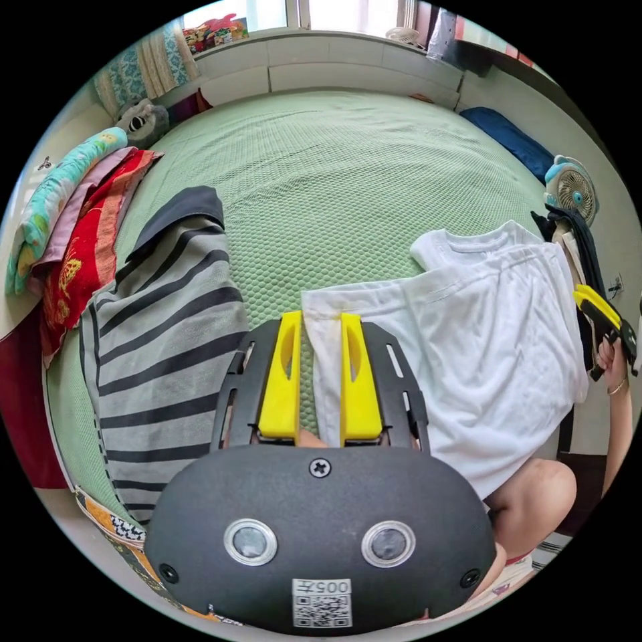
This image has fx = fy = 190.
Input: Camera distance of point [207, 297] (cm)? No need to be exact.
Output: approximately 14cm
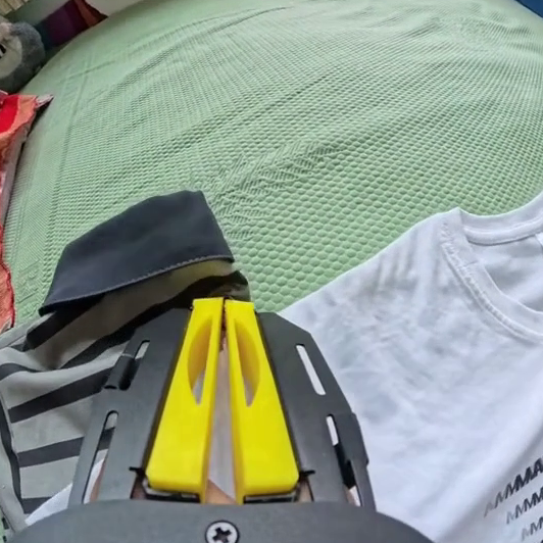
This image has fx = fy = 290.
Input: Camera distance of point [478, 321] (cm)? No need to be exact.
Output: approximately 20cm
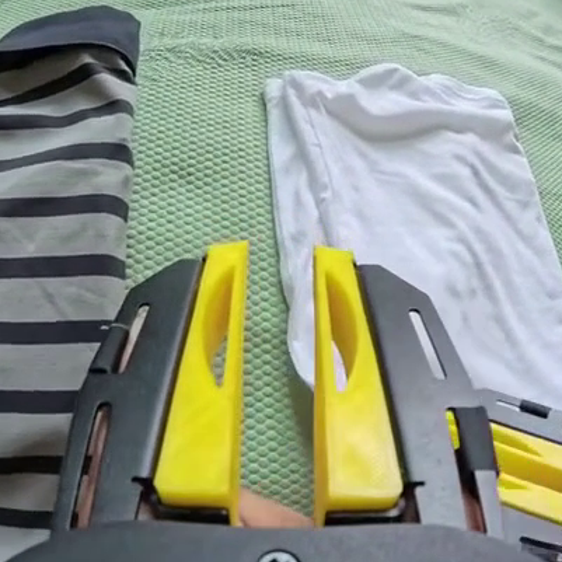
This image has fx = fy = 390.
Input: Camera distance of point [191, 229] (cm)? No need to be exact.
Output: approximately 30cm
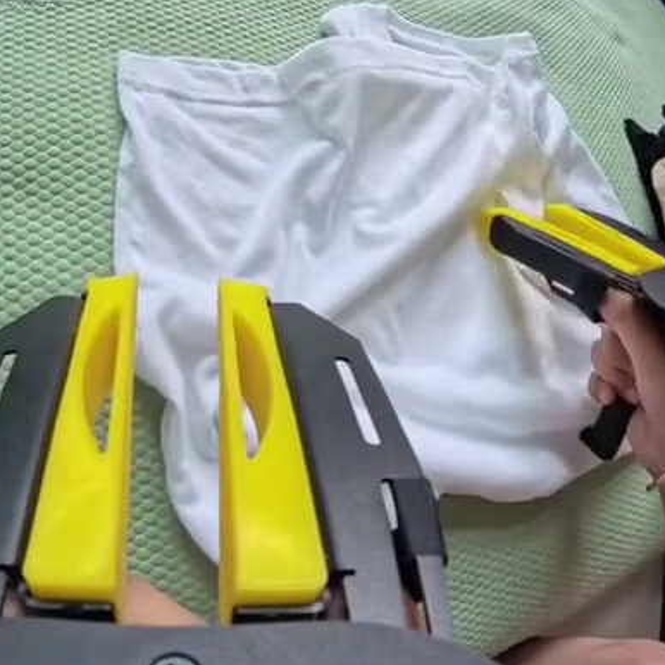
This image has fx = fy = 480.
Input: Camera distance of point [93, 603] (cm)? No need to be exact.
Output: approximately 6cm
